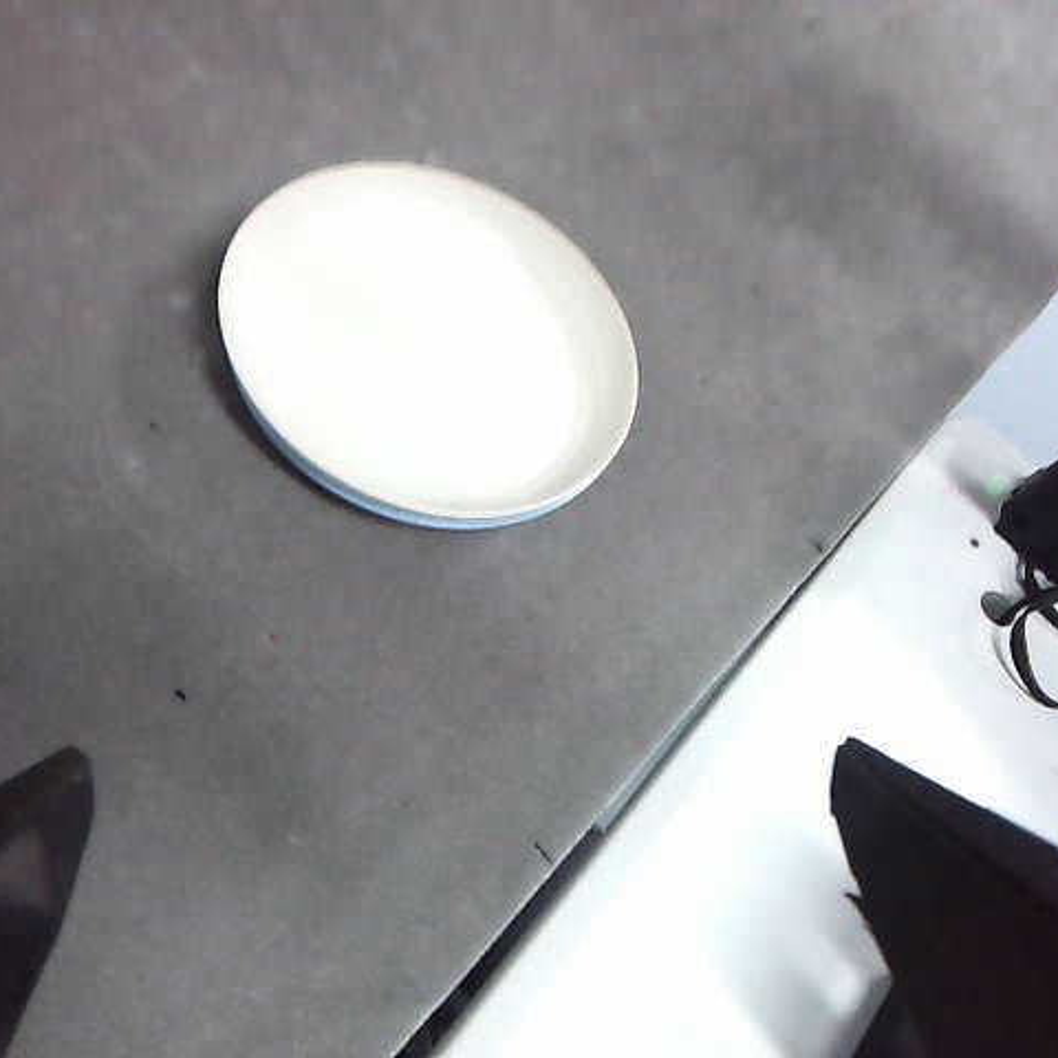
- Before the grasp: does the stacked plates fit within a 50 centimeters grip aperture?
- Yes.
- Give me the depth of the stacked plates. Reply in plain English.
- In camera coordinates, the stacked plates has a depth of 50.2 centimeters.
